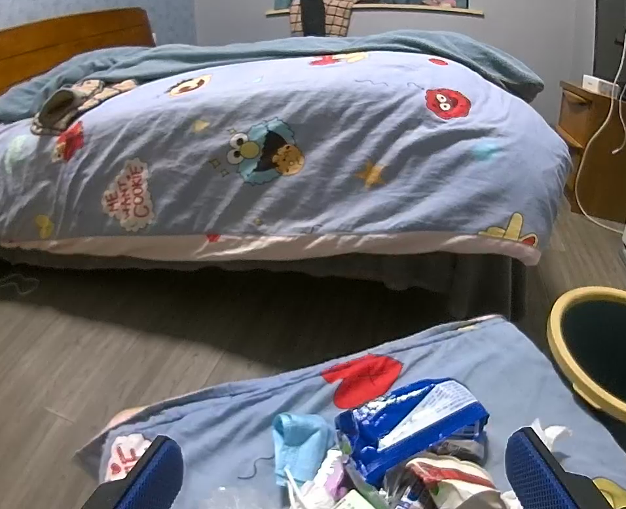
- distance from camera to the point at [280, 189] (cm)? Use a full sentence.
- Relative to the camera, the point at [280, 189] sits at a depth of 69.6 cm.
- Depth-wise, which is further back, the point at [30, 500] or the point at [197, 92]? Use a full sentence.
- Comparing how far the point at [30, 500] and the point at [197, 92] are from the camera, the farther is the point at [197, 92].
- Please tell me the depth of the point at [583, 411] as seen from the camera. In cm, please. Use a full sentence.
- From where the picture was taken, the point at [583, 411] is about 34.5 cm away.
